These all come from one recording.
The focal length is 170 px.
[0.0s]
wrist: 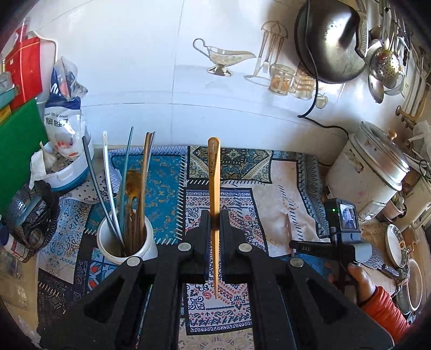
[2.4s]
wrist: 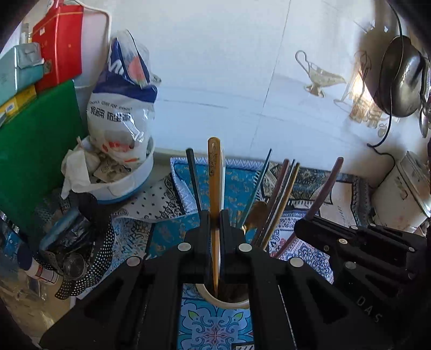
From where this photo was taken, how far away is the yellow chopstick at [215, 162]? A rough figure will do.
roughly 105 mm
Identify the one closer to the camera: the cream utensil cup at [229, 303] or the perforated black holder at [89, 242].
the cream utensil cup
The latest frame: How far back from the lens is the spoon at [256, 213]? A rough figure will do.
roughly 184 mm
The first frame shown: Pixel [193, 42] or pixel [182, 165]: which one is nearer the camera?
pixel [193, 42]
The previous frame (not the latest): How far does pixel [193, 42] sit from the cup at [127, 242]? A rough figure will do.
roughly 393 mm
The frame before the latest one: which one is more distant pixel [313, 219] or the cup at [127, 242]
pixel [313, 219]
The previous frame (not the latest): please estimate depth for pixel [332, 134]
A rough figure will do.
roughly 431 mm
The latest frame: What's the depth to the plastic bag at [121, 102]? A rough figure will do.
roughly 202 mm
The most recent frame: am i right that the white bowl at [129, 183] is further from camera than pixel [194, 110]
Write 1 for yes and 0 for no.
0
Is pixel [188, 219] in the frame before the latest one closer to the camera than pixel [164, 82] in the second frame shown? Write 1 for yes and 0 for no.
0
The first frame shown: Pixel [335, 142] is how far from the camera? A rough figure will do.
roughly 453 mm
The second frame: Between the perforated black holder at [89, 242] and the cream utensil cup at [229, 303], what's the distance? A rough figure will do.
roughly 237 mm
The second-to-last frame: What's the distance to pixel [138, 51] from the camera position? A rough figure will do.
roughly 249 mm
